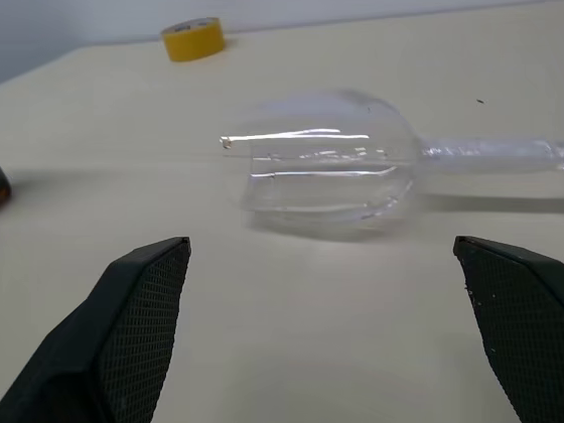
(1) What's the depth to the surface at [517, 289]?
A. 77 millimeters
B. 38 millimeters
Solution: A
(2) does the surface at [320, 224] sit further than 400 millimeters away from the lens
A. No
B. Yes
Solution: A
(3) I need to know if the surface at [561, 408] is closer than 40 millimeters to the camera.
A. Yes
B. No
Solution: B
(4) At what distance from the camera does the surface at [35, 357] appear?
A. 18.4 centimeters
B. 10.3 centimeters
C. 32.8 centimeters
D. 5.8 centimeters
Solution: D
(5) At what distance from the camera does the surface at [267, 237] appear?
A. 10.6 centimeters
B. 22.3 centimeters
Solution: B
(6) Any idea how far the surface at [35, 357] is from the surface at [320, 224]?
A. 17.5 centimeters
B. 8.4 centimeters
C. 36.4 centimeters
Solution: A
